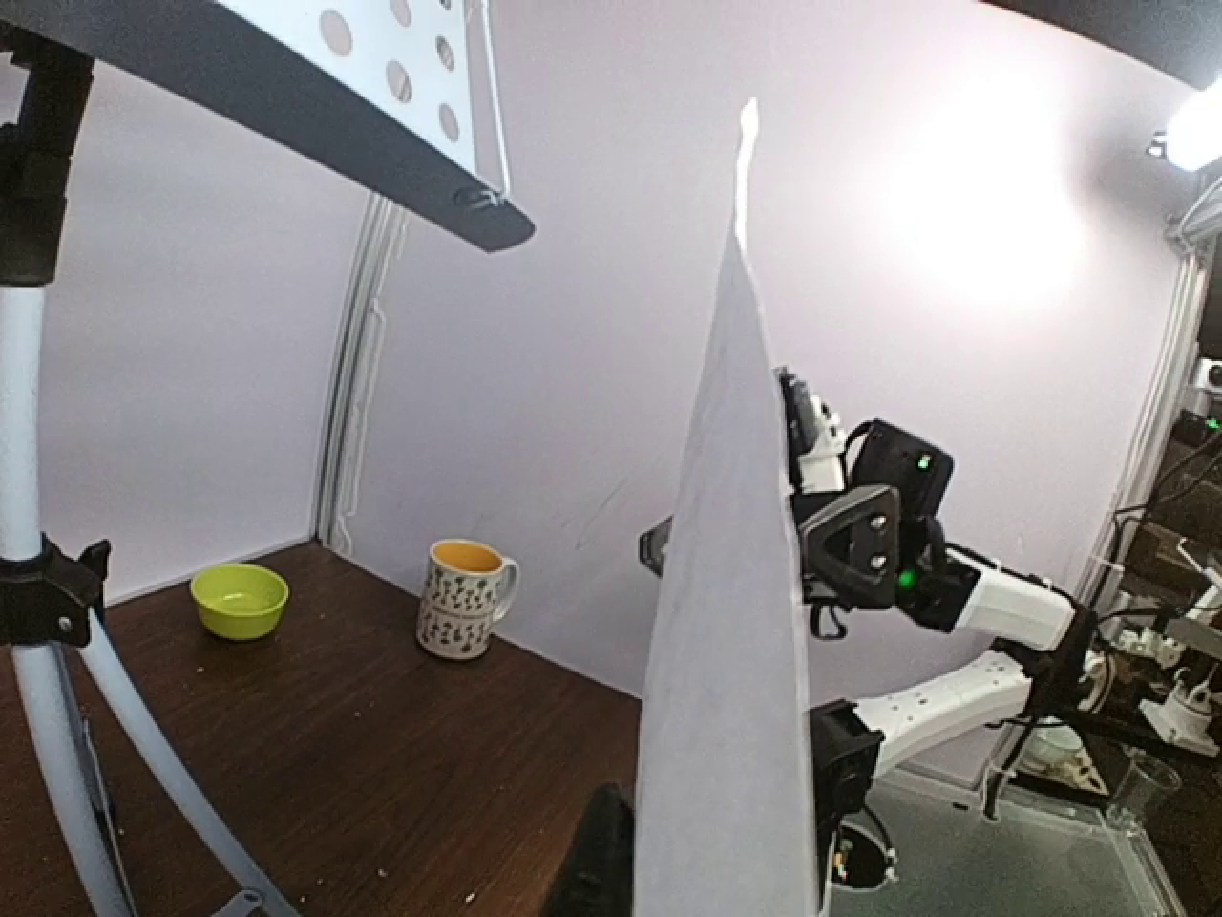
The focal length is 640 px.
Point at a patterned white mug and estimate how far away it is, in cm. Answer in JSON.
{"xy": [472, 581], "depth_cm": 67.9}
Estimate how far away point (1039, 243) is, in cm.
57.4
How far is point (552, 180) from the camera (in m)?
0.752
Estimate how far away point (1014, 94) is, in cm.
54.8
